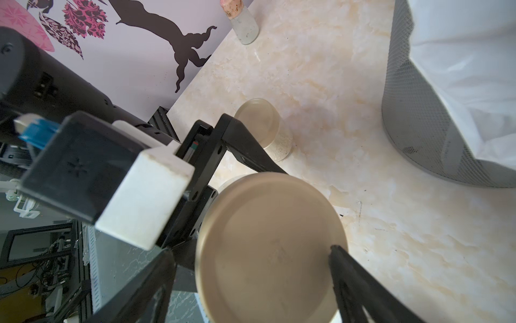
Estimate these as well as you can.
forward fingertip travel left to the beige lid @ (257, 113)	0.235 meters
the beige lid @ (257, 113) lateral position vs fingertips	Right 0.006 meters
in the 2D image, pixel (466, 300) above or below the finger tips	Below
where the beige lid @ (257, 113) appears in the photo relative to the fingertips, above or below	Above
